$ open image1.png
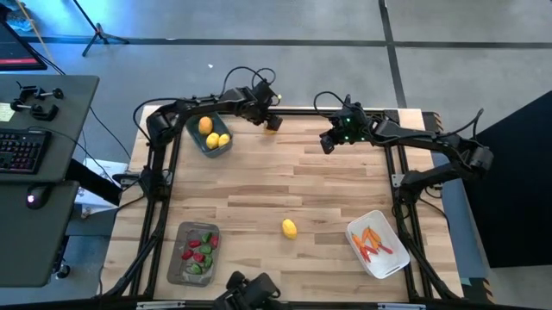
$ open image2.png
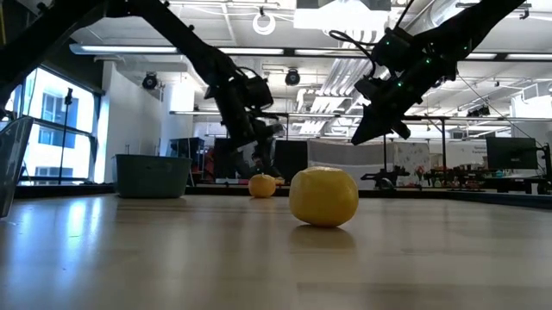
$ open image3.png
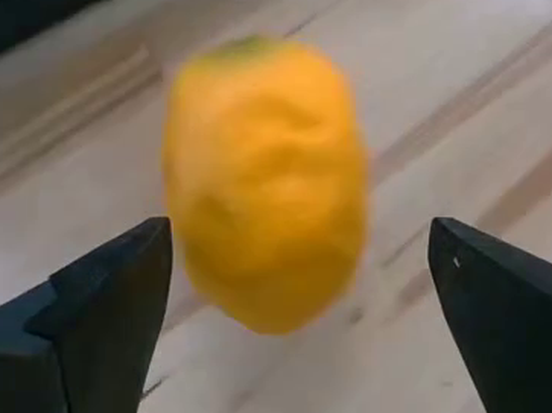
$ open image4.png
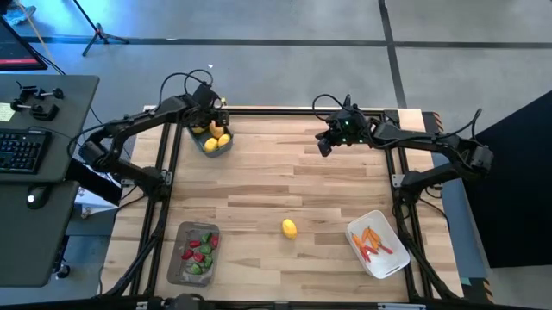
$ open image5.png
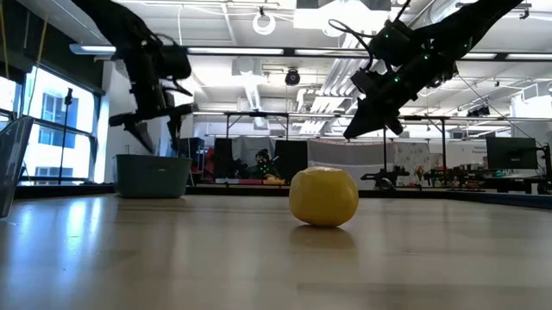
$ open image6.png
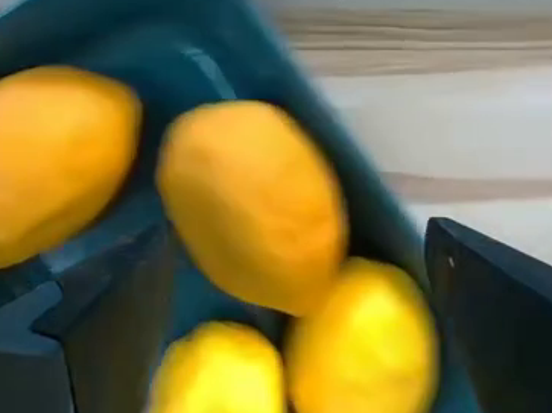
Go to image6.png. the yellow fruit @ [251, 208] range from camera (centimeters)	14.8
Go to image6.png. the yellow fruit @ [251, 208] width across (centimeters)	5.4
